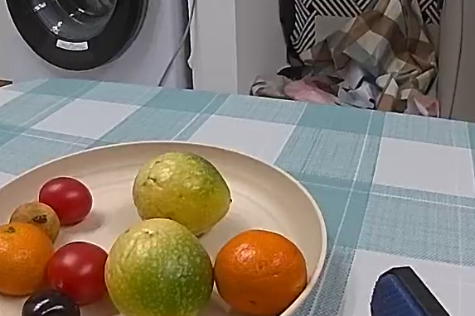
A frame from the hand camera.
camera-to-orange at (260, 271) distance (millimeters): 204
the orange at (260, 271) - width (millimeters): 38
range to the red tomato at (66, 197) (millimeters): 296
